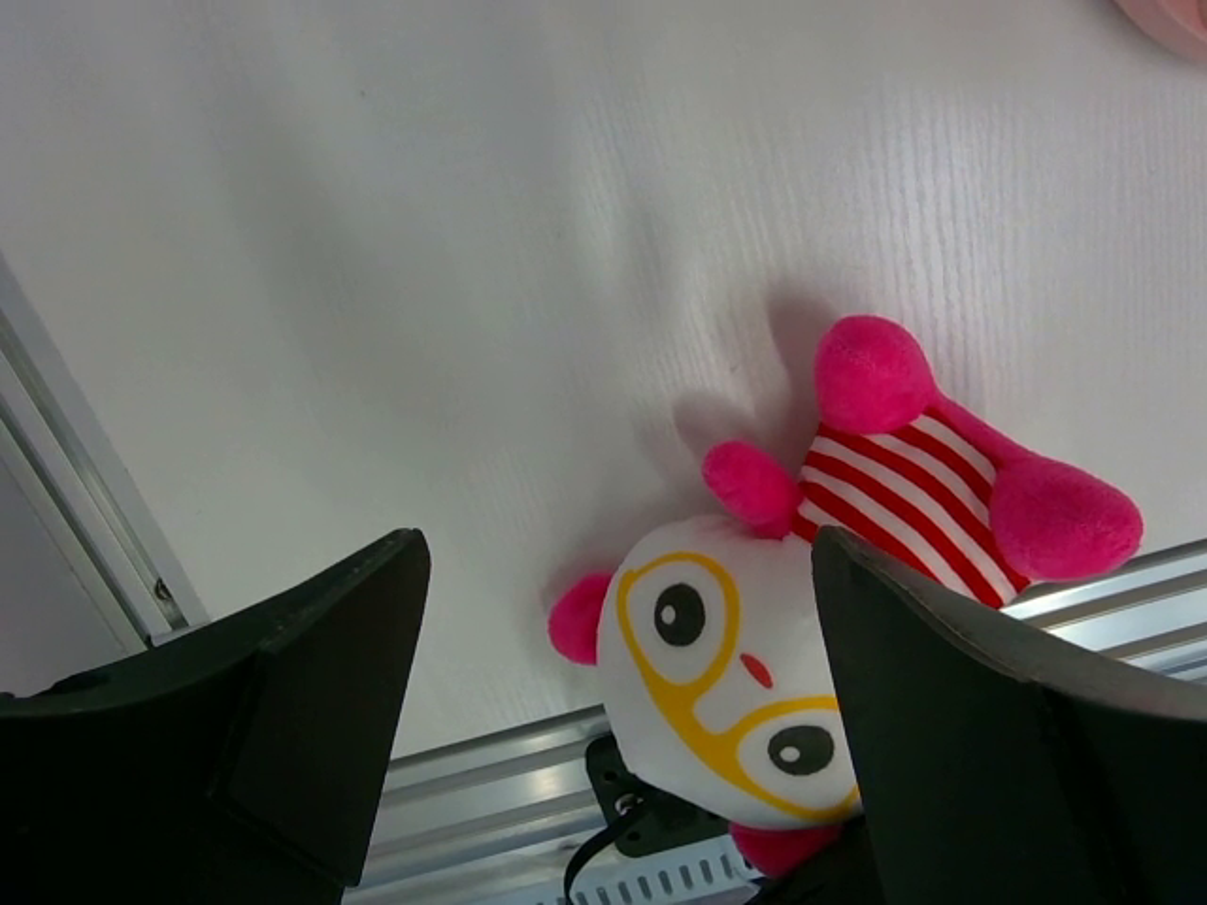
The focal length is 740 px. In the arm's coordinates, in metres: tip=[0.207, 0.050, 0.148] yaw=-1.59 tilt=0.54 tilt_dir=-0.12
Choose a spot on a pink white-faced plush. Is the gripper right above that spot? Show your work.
Pink white-faced plush: at (702, 632)
Spot straight below the gripper: (601, 388)
Offset right in the picture: about 0.030 m
Offset up in the picture: about -0.066 m
Picture right, in the arm's axes = (cos(yaw), sin(yaw)) = (cos(-1.59), sin(-1.59)) = (-0.019, -1.000)
Picture up, in the arm's axes = (-sin(yaw), cos(yaw)) = (1.000, -0.019)
Move = offset right * picture right + offset up * picture up = 0.030 * (-0.019, -1.000) + (-0.066) * (1.000, -0.019) = (-0.067, -0.029) m
Goal = tip + move = (0.207, 0.050) + (-0.067, -0.029) = (0.140, 0.021) m
Length of the move = sqrt((-0.067)^2 + (-0.029)^2) = 0.073 m
Lined up (within 0.02 m)? 0.073 >= 0.02, so no
